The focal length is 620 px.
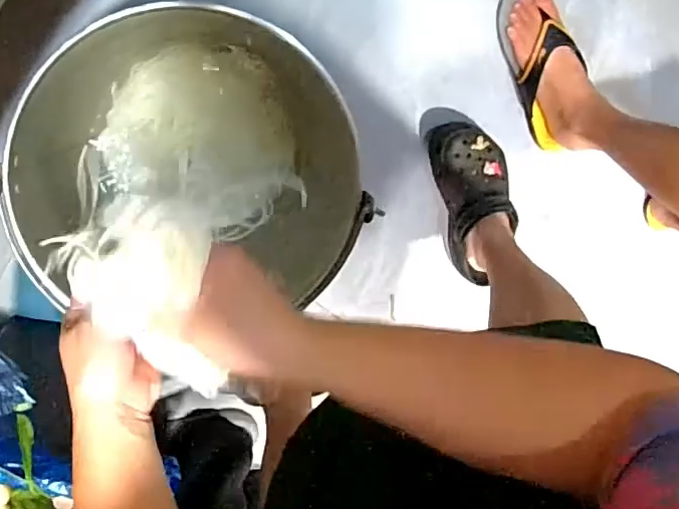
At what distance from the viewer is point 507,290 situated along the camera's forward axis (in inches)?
30.98

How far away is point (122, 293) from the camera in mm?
363

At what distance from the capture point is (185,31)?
72.6 centimetres

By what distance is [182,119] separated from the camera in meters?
0.739

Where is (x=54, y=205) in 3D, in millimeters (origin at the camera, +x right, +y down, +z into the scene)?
(-331, -64, 670)

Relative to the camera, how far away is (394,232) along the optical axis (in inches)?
37.47

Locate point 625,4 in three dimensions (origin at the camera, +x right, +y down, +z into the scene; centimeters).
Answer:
(45.7, -40.4, 84.8)

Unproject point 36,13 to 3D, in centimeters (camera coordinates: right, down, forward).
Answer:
(-44.7, -38.4, 81.5)

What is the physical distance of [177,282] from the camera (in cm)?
34.9

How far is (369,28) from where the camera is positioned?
833 millimetres

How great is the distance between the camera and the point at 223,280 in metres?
0.357

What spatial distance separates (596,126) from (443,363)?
588 millimetres

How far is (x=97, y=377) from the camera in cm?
37.3
